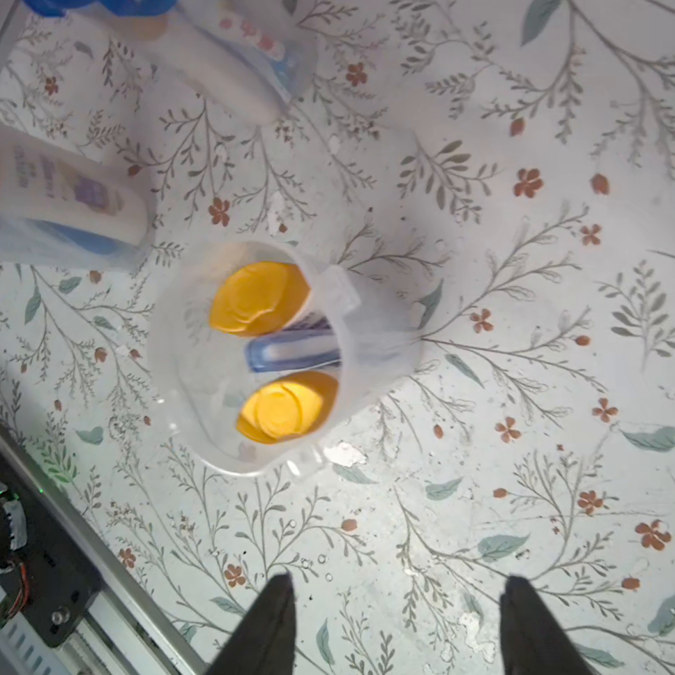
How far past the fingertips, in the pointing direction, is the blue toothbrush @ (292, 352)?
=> approximately 3.8 inches
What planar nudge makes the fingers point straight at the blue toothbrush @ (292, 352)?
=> left by 1.7 inches; up by 0.1 inches
